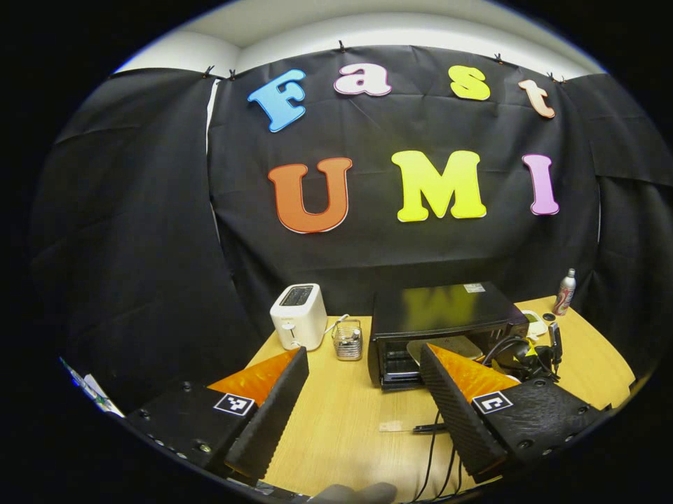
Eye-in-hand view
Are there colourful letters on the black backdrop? Yes, there are colourful letters on the black backdrop.
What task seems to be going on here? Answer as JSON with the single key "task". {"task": "using a two-fingered gripper at a table with kitchen appliances"}
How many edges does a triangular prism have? Nine edges
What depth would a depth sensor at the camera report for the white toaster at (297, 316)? 21.3 inches
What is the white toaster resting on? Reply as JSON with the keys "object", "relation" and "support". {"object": "white toaster", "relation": "on", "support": "wooden table"}
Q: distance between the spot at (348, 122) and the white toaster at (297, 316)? 28.8 inches
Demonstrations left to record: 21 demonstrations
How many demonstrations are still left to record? 21 demonstrations
